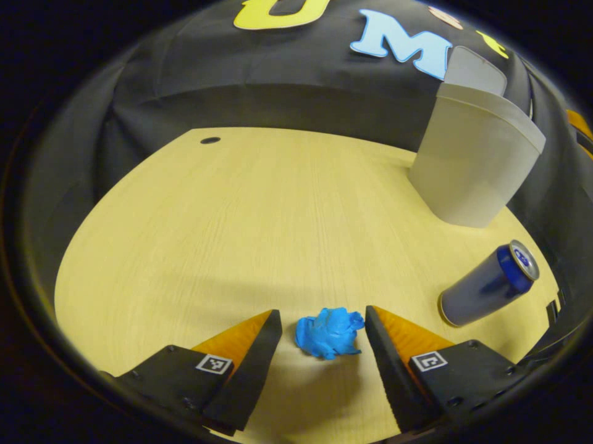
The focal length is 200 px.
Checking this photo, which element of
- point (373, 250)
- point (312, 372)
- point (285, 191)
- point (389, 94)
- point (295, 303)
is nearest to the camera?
point (312, 372)

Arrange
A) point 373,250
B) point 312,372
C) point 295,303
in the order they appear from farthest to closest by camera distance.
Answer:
point 373,250
point 295,303
point 312,372

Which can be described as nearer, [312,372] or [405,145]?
[312,372]

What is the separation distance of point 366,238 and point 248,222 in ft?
0.521

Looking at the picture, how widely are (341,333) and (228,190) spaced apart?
0.905 feet

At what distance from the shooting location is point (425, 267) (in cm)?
21.8

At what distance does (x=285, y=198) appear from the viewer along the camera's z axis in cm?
30.0

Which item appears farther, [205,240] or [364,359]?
[205,240]

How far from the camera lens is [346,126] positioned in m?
0.577

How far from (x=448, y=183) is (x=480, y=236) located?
16.1cm

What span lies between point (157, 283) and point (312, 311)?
0.556ft

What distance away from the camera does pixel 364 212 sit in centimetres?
29.6

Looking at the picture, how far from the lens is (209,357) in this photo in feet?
0.216

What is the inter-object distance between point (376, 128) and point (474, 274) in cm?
61.6

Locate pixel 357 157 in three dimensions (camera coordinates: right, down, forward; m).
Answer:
(0.156, -0.193, 0.473)

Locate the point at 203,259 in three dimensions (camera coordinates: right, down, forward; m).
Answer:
(-0.105, 0.047, 0.201)

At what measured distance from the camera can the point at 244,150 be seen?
1.425ft

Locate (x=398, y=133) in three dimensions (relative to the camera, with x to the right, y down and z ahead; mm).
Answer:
(347, -362, 566)

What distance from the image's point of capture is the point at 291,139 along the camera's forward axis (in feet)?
1.724

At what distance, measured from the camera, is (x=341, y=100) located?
19.70 inches

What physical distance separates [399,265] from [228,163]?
37.2 centimetres

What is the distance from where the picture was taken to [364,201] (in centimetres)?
31.7

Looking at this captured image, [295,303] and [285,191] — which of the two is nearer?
[295,303]
